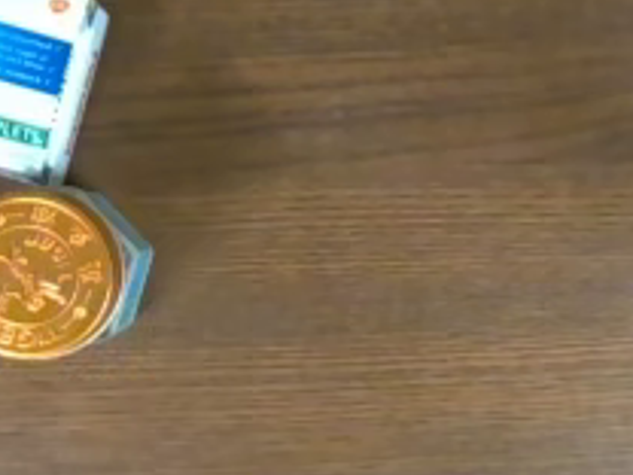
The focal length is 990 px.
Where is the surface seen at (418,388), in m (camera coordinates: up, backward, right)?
(-0.044, -0.290, 0.031)

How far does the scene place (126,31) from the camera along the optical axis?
11.48 inches

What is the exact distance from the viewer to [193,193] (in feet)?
0.954

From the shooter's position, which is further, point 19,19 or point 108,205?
point 108,205

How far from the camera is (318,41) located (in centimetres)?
29.1

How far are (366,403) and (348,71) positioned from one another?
9.7 centimetres

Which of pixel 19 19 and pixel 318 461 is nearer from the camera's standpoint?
pixel 19 19

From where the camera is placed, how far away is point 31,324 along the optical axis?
0.236 metres

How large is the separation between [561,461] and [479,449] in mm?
26

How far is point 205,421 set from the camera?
29.0 cm

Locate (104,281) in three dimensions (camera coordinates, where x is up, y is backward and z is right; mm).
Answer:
(-10, -236, -48)

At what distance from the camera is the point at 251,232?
0.291m

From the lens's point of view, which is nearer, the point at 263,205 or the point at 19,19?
the point at 19,19

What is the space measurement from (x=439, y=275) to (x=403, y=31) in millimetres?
72

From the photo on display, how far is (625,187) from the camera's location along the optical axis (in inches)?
11.45

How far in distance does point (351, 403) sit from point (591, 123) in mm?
110

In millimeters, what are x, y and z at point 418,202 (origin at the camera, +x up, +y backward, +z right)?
(10, -291, 31)

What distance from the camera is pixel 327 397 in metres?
0.290

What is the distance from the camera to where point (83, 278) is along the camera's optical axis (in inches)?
9.30

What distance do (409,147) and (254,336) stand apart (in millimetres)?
71

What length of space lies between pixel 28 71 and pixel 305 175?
79mm
